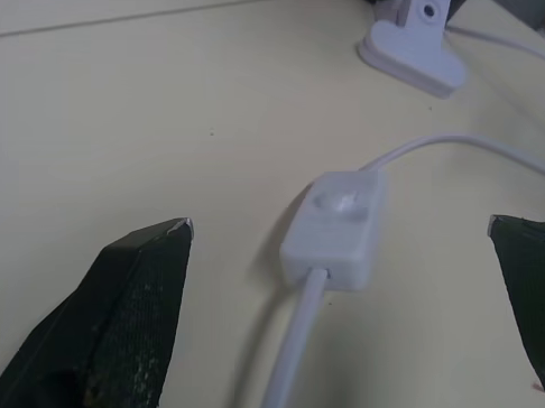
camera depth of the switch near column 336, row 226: 14 centimeters
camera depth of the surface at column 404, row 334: 15 centimeters
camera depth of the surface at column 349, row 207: 15 centimeters
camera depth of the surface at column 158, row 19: 22 centimeters
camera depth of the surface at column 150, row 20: 21 centimeters
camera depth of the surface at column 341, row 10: 31 centimeters
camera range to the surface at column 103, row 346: 6 centimeters
